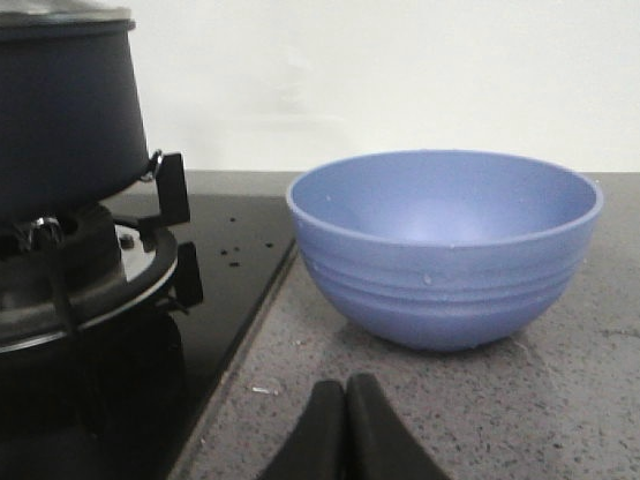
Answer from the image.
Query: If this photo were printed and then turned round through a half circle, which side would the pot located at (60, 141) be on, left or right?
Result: Right
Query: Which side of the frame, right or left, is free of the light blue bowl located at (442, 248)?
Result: Left
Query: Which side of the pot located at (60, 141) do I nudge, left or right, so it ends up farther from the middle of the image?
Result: Right
